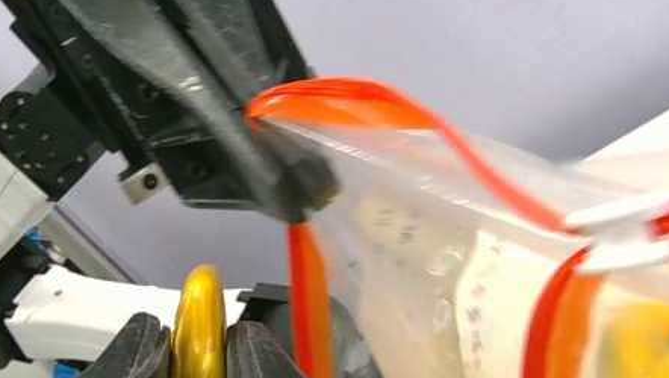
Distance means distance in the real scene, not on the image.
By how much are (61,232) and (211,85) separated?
574 mm

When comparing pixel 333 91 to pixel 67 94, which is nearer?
pixel 333 91

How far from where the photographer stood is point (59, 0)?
0.19 metres

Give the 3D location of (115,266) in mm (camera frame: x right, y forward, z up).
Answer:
(-250, 716, -88)

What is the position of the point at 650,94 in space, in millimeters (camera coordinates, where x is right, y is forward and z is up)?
(267, 633, 79)

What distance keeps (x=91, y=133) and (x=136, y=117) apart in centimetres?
11.0

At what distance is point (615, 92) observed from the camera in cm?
63.4

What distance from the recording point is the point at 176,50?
0.18 m

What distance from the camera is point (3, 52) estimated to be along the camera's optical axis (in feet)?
2.04

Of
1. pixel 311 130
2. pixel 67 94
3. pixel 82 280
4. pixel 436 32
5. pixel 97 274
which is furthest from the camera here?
pixel 97 274

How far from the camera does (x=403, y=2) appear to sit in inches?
23.99

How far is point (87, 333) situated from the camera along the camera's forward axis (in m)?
0.45

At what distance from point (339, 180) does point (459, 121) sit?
50.0cm

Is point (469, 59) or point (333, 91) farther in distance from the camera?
point (469, 59)

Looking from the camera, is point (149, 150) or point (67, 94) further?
point (67, 94)

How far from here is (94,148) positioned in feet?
1.03

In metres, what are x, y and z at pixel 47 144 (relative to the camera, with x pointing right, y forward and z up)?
(-0.148, 0.321, 0.024)

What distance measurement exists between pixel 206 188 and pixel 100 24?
6.0 centimetres

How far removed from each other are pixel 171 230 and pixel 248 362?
2.062ft

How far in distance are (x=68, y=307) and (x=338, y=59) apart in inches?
13.17

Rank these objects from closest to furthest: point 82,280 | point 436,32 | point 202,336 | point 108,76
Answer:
point 202,336
point 108,76
point 82,280
point 436,32

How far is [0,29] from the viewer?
61.4 centimetres

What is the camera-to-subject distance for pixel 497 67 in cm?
62.9
